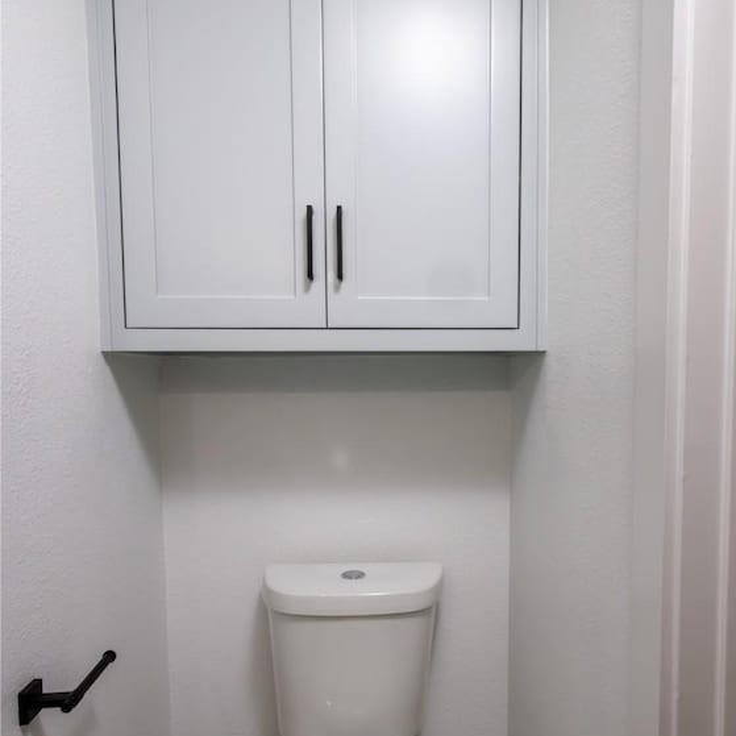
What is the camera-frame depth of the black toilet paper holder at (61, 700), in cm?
93.1
